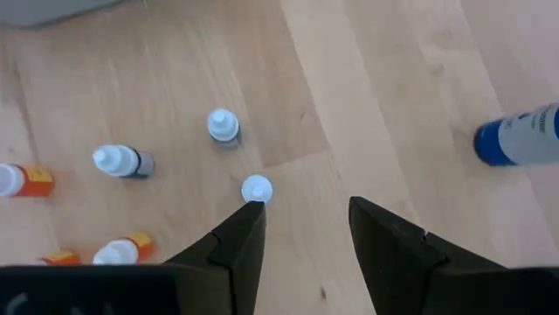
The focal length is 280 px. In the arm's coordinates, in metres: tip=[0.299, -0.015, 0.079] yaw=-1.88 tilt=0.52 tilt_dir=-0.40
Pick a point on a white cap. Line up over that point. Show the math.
White cap: pixel (258, 189)
Going straight down, the gripper lands at: (291, 205)
Offset right in the picture: about -0.022 m
Offset up in the picture: about 0.010 m
Picture right, in the arm's axes = (cos(yaw), sin(yaw)) = (cos(-1.88), sin(-1.88)) = (-0.304, -0.953)
Picture up, in the arm's axes = (-sin(yaw), cos(yaw)) = (0.953, -0.304)
Move = offset right * picture right + offset up * picture up = -0.022 * (-0.304, -0.953) + 0.010 * (0.953, -0.304) = (0.016, 0.018) m
Goal = tip + move = (0.299, -0.015) + (0.016, 0.018) = (0.315, 0.003) m
Length of the move = sqrt(0.016^2 + 0.018^2) = 0.024 m
Lined up to begin with (within 0.02 m)? 0.024 >= 0.02, so no
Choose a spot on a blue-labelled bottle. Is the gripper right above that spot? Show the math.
Blue-labelled bottle: pixel (517, 136)
Going straight down, the gripper lands at: (291, 205)
Offset right in the picture: about 0.138 m
Offset up in the picture: about 0.043 m
Picture right, in the arm's axes = (cos(yaw), sin(yaw)) = (cos(-1.88), sin(-1.88)) = (-0.304, -0.953)
Picture up, in the arm's axes = (-sin(yaw), cos(yaw)) = (0.953, -0.304)
Move = offset right * picture right + offset up * picture up = 0.138 * (-0.304, -0.953) + 0.043 * (0.953, -0.304) = (-0.001, -0.145) m
Goal = tip + move = (0.299, -0.015) + (-0.001, -0.145) = (0.298, -0.160) m
Length of the move = sqrt((-0.001)^2 + (-0.145)^2) = 0.145 m
Lined up (within 0.02 m)? 0.145 >= 0.02, so no
